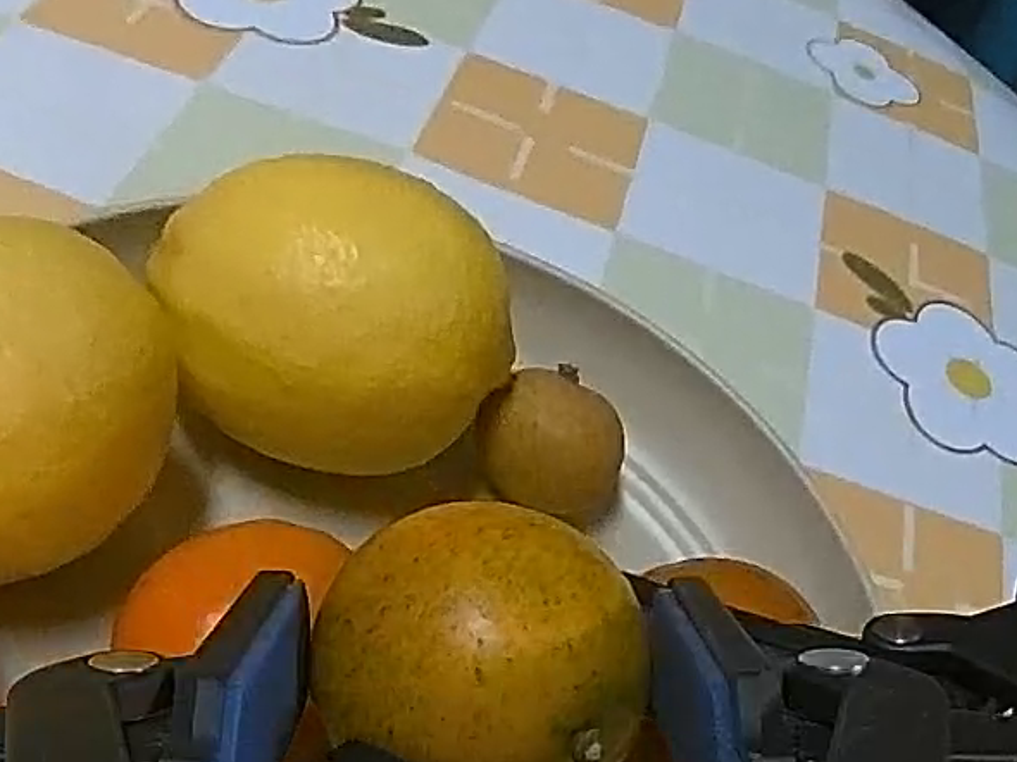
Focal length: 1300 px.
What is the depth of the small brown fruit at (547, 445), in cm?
24.2
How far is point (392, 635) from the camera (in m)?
0.150
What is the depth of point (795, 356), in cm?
30.6
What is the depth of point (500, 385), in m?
0.226
